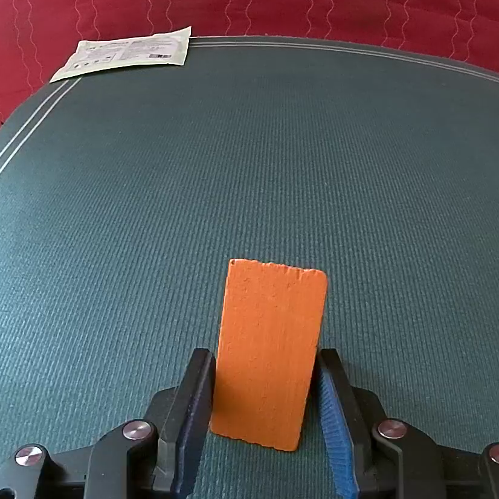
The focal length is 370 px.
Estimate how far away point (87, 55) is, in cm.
33.1
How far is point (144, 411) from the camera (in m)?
0.115
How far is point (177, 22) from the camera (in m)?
0.379
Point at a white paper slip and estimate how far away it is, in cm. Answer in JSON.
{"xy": [160, 48], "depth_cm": 33.3}
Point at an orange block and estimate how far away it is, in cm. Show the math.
Pixel: (271, 302)
Endpoints: (218, 348), (314, 362)
Size in pixels = sqrt((314 - 218)^2 + (362 - 348)^2) = 97 px
Physical size ≈ 2.8 cm
Distance = focal length * physical size / size in pixels = 370 * 2.8 / 97 = 10.7 cm
